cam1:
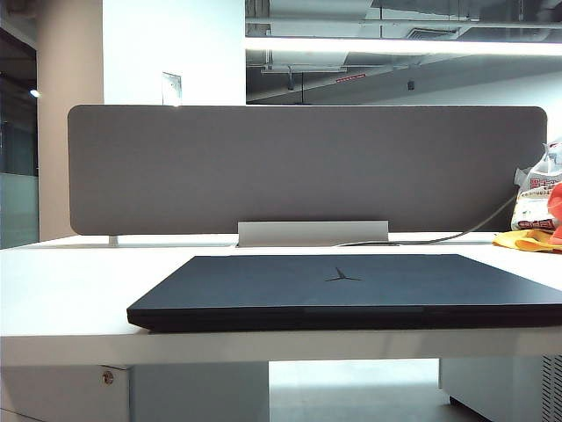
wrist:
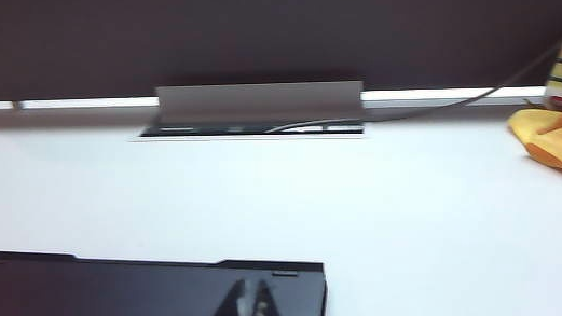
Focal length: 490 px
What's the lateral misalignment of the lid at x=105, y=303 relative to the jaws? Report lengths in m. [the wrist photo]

Left 0.161 meters.

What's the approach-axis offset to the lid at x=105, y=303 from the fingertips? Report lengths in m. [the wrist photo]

Roughly 0.206 meters.

